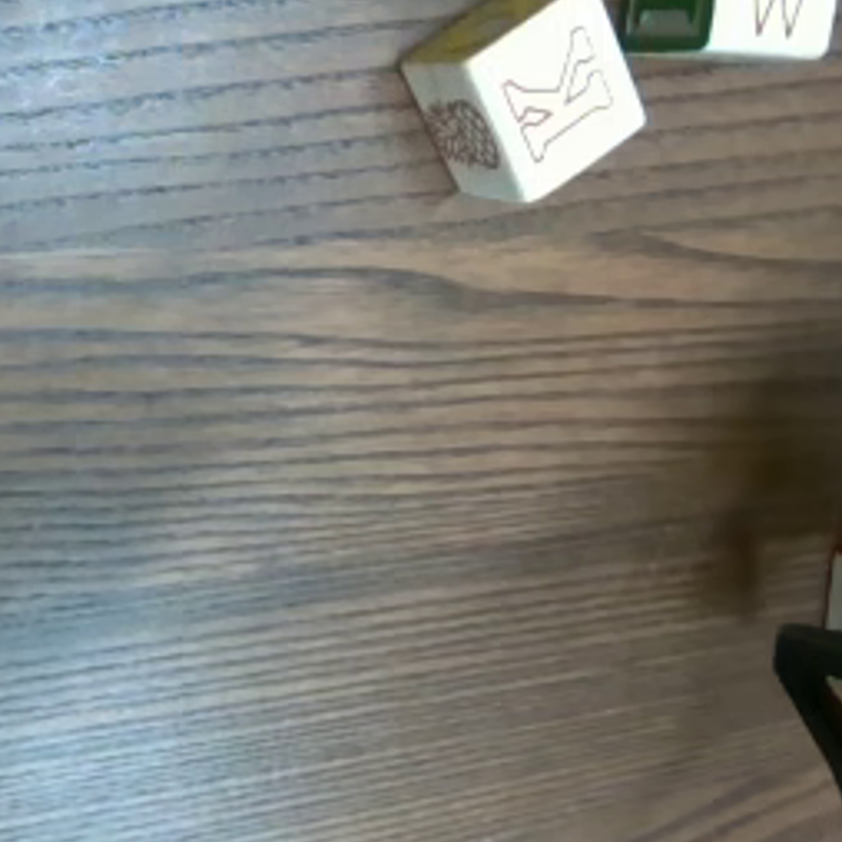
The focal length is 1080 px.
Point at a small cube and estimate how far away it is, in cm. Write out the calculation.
Pixel: (522, 77)
Edges: (436, 138), (617, 47)
Size in pixels = √((617 − 436)² + (138 − 47)²) = 203 px
True size ≈ 3.7 cm
Distance = focal length × true size / size in pixels = 1080 × 3.7 / 203 = 19.7 cm
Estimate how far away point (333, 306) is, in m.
0.228
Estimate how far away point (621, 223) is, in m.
0.247
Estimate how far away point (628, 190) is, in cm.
24.4
